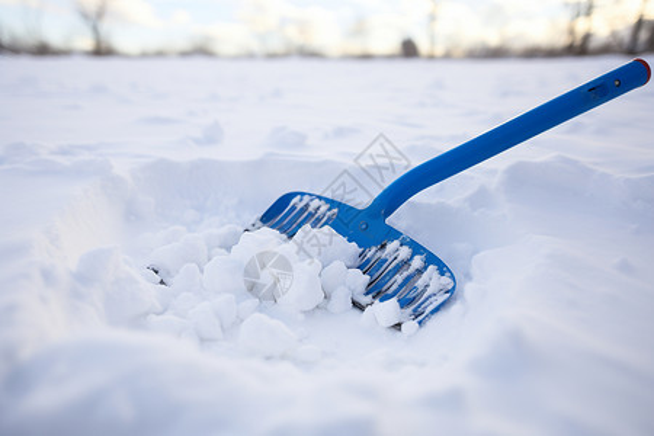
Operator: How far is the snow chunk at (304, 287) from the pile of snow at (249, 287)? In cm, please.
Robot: 8.6 cm
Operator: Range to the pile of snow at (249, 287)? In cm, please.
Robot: 67.4 cm
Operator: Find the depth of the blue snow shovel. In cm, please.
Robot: 72.9 cm
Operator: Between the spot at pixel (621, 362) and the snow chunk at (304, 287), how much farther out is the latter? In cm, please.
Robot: 18.9 cm
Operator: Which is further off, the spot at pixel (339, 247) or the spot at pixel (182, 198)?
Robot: The spot at pixel (182, 198)
